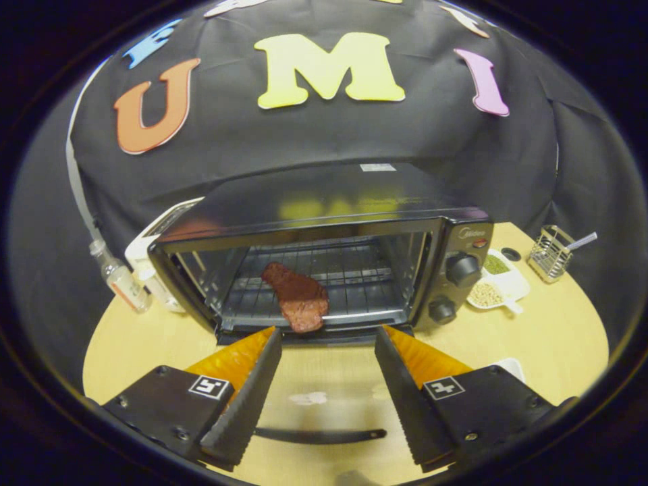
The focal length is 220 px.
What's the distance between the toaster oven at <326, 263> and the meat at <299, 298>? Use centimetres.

~10.6 centimetres

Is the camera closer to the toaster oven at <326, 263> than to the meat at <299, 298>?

no

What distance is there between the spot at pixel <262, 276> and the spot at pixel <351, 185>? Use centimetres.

About 18.1 centimetres.

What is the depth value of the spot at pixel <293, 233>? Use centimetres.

It's roughly 15.9 centimetres from the lens.

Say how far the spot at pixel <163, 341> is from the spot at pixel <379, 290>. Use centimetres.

Just about 37.2 centimetres.

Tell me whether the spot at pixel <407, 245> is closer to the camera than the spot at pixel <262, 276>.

yes

